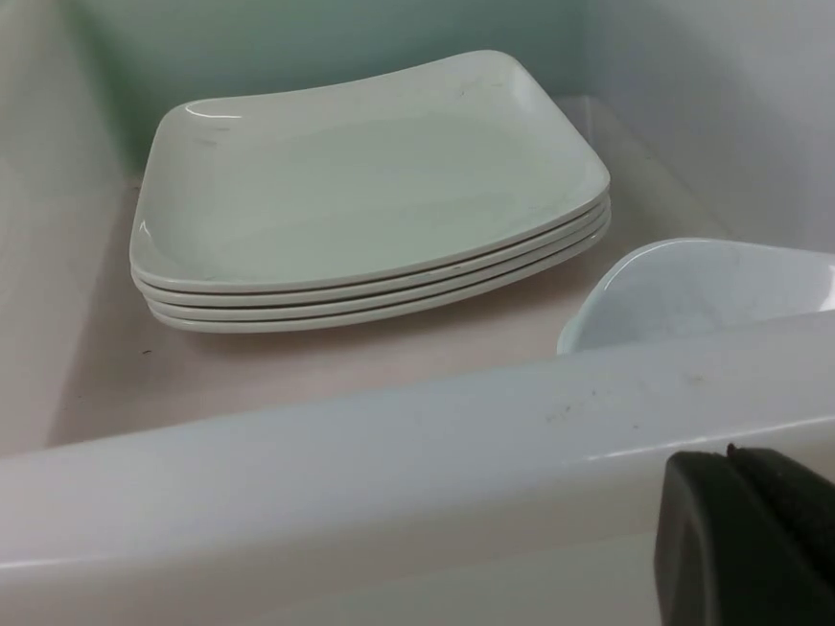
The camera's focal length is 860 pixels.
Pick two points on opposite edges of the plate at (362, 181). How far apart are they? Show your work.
Physical span: about 23.1 cm
Opposite edges: (135, 218), (581, 138)
Apparent span = sqrt((581 - 135)^2 + (218 - 138)^2) = 453 px
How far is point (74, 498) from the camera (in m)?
0.129
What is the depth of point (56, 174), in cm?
45.9
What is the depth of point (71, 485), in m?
0.131
